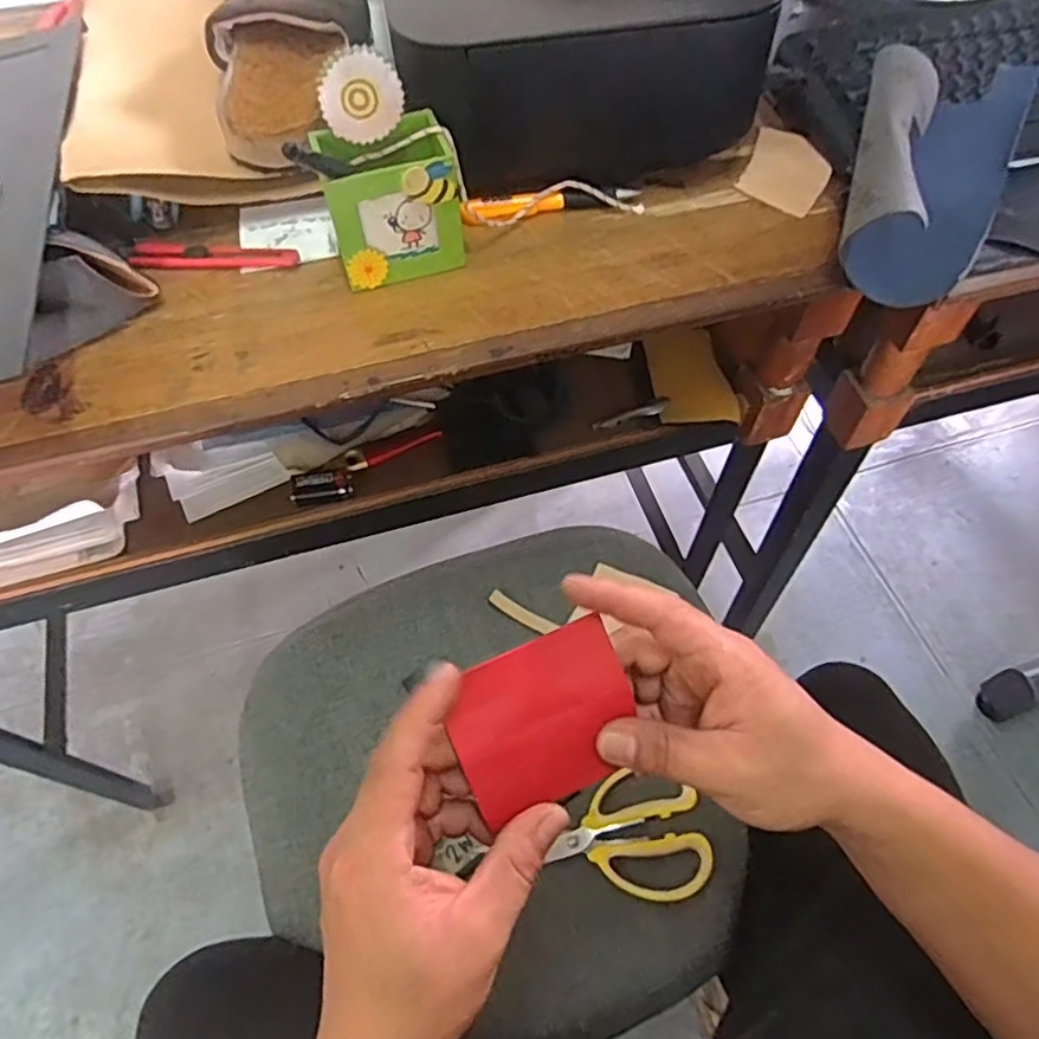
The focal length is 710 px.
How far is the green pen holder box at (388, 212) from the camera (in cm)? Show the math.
Opposite edges: (408, 113), (448, 272)
Real span ≈ 10.3 cm
Apparent span = sqrt((448 - 408)^2 + (272 - 113)^2) = 164 px
Depth = focal length * real span / apparent span = 710 * 10.3 / 164 = 44.6 cm
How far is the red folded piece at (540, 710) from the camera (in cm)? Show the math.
Opposite edges: (458, 766), (632, 686)
Real span ≈ 7.9 cm
Apparent span = sqrt((632 - 458)^2 + (766 - 686)^2) = 192 px
Depth = focal length * real span / apparent span = 710 * 7.9 / 192 = 29.2 cm
